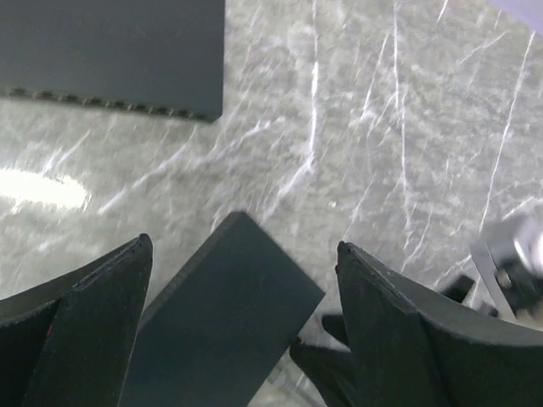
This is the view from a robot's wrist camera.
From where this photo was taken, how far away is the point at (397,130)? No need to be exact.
0.40 m
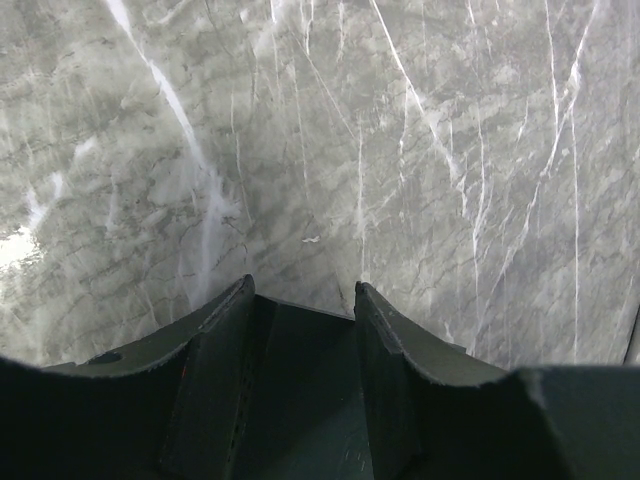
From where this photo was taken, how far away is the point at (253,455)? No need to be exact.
0.13 m
